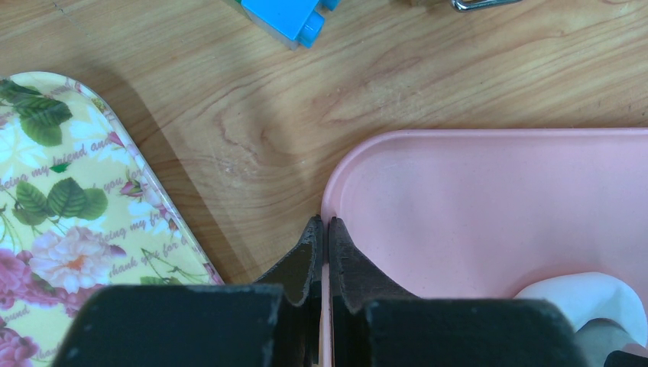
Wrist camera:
Am I, at my fingertips, closer than 20 cm to the pink tray located at <482, 212>? (yes/no)
Yes.
